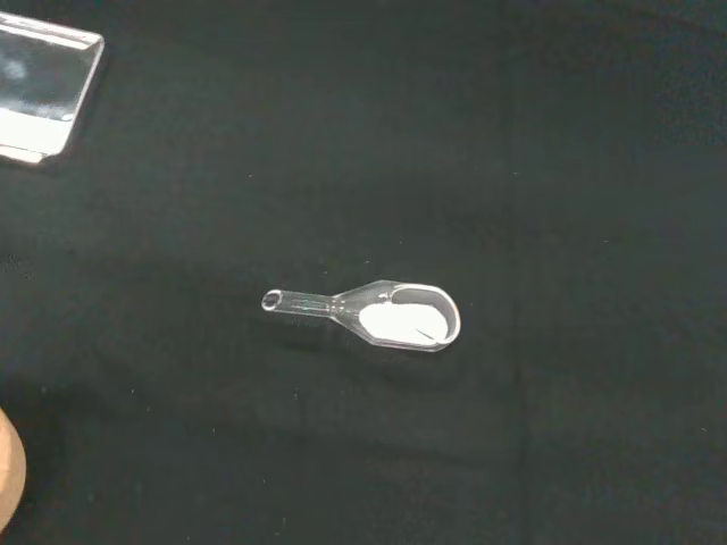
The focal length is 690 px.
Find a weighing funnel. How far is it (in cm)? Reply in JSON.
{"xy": [375, 316], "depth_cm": 37.4}
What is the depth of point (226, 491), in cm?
32.0
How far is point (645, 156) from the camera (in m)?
0.502
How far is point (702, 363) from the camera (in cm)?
42.1
